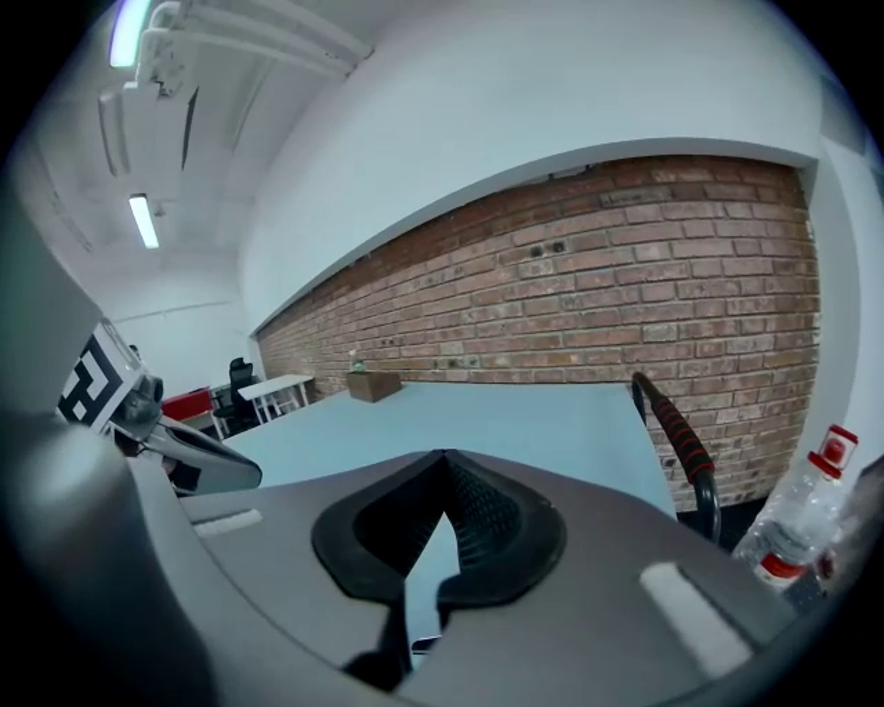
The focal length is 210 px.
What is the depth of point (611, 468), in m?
0.260
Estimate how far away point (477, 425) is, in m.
0.503
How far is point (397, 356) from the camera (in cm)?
102.5
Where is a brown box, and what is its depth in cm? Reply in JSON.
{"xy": [369, 387], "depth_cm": 77.1}
